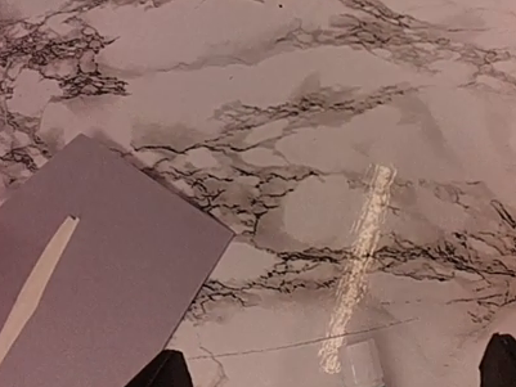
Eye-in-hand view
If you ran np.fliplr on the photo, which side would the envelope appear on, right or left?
right

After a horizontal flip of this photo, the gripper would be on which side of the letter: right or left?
left

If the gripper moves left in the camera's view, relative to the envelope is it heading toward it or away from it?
toward it

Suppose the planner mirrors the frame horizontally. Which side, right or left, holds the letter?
right

